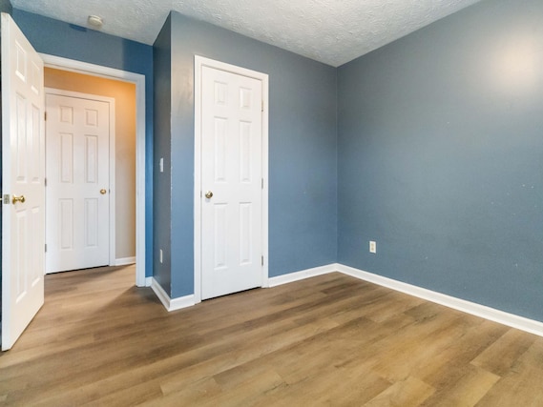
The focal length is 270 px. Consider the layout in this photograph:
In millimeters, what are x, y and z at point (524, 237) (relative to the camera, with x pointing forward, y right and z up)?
(1874, 1794, -244)

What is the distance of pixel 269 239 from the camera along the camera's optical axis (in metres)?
2.80

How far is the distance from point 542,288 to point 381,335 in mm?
1156

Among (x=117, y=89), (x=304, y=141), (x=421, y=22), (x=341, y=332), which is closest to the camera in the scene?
(x=341, y=332)

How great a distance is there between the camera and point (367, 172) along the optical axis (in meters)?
2.92

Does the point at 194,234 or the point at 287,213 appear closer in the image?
the point at 194,234

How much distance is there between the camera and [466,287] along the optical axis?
217cm

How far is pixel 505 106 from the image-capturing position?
6.37ft

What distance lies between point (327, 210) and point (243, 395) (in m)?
2.23

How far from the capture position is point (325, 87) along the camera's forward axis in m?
3.17

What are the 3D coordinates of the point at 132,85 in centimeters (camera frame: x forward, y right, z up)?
(369, -183, 156)

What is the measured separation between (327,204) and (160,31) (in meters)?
2.37

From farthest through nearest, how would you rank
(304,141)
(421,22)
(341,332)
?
(304,141)
(421,22)
(341,332)

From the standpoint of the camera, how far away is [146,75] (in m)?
2.73

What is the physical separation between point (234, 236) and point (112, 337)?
3.84 ft

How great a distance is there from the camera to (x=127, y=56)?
2.65m

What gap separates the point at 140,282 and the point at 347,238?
2260 millimetres

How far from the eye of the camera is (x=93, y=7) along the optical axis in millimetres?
2180

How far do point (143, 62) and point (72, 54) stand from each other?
0.56 m

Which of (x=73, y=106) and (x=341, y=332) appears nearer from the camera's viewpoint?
(x=341, y=332)

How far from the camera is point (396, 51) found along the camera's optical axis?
2609 mm

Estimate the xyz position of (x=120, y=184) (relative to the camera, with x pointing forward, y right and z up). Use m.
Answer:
(3.67, -1.96, 0.25)

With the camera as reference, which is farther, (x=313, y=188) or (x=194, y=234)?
(x=313, y=188)
